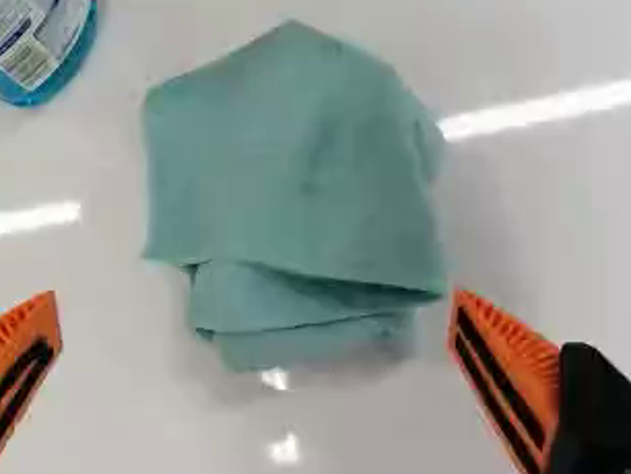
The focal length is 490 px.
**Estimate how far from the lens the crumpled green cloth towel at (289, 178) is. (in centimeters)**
I'd say 27.2 cm.

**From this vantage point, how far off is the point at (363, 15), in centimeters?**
35.4 cm.

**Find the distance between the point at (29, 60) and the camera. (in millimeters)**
It's about 308 mm away.

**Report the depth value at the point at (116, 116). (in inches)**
Around 13.7 in.

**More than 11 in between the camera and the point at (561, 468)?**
no

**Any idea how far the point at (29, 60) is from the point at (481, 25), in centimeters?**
That's roughly 31.6 cm.

